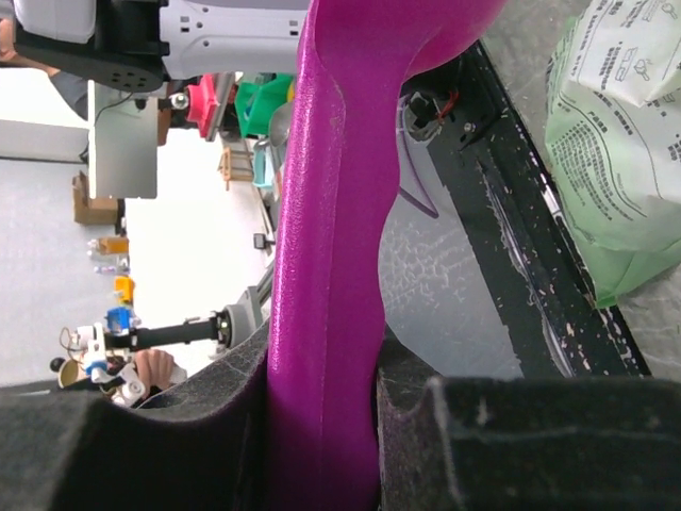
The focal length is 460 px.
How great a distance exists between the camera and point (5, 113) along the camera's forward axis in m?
2.76

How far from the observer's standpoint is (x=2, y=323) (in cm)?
247.6

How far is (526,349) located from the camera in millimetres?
474

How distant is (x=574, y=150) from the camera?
0.33m

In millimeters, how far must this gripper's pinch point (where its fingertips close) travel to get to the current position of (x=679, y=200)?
236

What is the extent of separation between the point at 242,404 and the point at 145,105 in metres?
1.03

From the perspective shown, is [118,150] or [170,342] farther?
[170,342]

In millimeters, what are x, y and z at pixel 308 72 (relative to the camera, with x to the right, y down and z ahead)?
(-7, -38, 96)

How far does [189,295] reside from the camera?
2723 mm

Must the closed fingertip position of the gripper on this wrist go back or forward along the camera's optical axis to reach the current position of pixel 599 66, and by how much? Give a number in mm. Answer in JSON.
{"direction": "forward", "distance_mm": 129}

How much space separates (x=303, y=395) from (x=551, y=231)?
0.42 metres

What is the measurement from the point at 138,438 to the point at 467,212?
1.738ft

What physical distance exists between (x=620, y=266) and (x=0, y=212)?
10.794 ft

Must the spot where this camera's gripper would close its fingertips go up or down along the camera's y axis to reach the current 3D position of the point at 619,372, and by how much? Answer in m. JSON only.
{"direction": "down", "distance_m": 0.083}

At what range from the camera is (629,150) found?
0.957 ft

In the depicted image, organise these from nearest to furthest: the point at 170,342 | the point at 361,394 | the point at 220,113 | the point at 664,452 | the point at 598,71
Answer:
the point at 664,452
the point at 361,394
the point at 598,71
the point at 170,342
the point at 220,113

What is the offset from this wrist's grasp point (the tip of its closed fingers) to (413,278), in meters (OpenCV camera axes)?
(0.103, 0.013, 0.484)

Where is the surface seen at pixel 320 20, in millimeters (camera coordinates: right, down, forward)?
(-4, -49, 96)

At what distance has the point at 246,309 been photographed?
3.635 feet

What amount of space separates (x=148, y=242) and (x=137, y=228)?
0.12 metres

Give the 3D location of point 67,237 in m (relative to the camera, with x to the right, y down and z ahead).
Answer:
(-1.662, -0.107, 2.827)

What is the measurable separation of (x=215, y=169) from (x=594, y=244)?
3.12 metres

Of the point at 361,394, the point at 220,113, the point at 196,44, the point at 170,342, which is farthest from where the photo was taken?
the point at 220,113

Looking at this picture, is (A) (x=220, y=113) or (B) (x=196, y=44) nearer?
(B) (x=196, y=44)

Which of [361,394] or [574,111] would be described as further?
[574,111]

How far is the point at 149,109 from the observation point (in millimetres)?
1023

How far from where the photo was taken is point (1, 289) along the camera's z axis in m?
2.56
